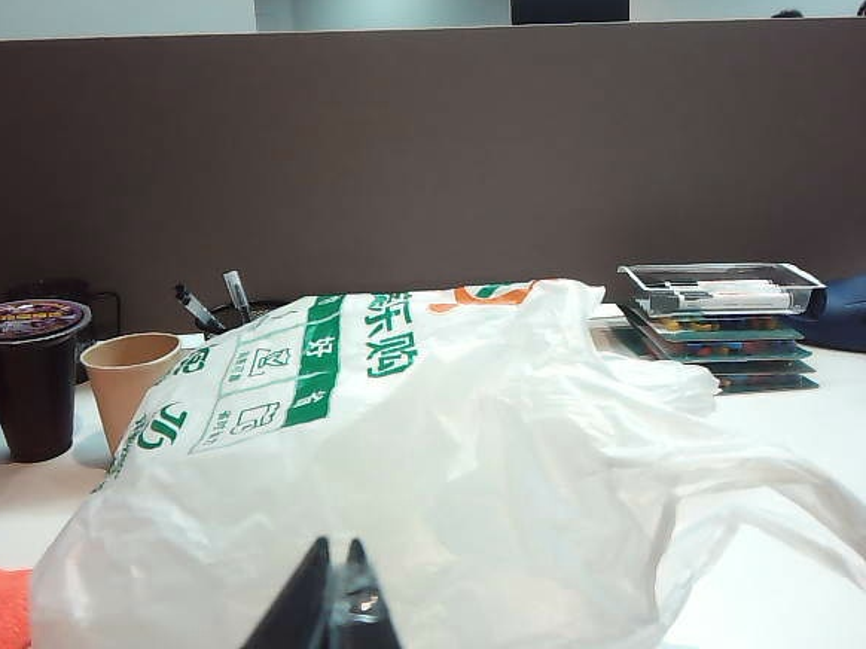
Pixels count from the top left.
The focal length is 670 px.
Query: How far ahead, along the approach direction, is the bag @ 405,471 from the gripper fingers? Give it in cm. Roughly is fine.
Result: 15 centimetres.
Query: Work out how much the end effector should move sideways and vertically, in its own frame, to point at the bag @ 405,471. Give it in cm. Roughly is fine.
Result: Right: 1 centimetre, then down: 13 centimetres.
